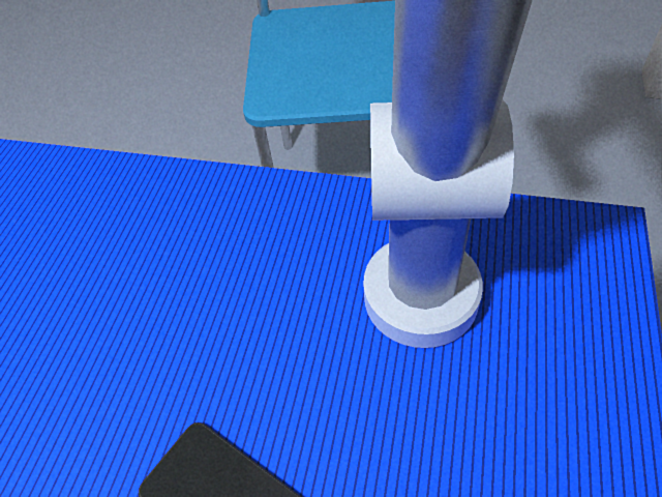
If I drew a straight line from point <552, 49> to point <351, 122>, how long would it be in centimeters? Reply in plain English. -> Straight line: 79 cm.
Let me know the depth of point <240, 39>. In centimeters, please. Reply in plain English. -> Close to 219 cm.
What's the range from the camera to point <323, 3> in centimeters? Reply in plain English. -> Depth: 230 cm.
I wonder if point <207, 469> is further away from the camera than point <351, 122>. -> no
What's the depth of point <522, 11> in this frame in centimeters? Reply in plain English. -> Somewhere near 27 cm.
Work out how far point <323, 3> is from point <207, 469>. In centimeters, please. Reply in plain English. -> Straight line: 217 cm.
